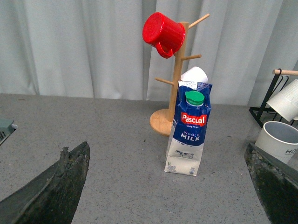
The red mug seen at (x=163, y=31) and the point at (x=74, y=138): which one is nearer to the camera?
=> The red mug seen at (x=163, y=31).
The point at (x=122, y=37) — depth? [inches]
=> 22.8 inches.
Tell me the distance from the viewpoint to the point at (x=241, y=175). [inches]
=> 17.1 inches.
